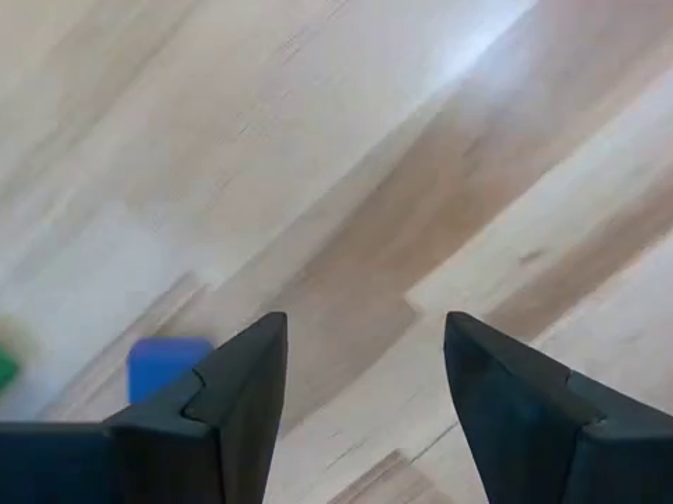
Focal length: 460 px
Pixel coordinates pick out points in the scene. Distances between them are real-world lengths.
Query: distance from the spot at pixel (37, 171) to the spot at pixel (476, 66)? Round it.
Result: roughly 14 cm
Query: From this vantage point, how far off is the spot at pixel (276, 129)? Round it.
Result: roughly 14 cm
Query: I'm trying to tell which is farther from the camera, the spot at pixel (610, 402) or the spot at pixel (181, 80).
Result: the spot at pixel (181, 80)
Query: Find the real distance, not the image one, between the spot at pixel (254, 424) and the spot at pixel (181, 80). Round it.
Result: roughly 11 cm
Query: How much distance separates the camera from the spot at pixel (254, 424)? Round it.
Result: roughly 7 cm
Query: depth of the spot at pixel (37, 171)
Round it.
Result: roughly 14 cm
